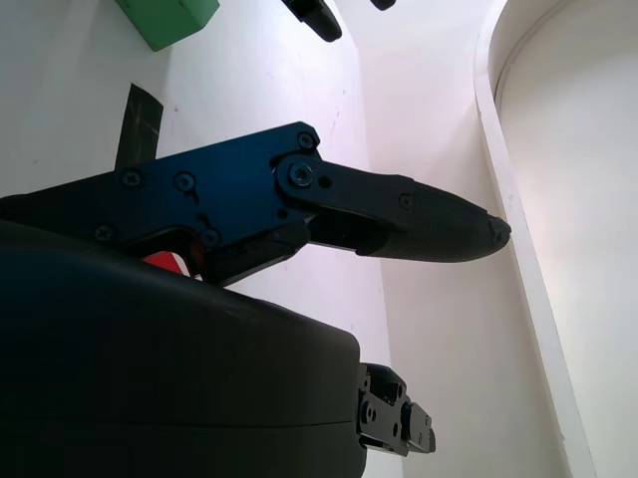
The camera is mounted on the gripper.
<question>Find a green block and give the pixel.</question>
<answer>166,17</answer>
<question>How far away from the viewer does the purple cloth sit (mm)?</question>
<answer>This photo doesn't show any purple cloth.</answer>
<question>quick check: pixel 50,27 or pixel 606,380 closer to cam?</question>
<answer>Pixel 50,27 is in front.</answer>
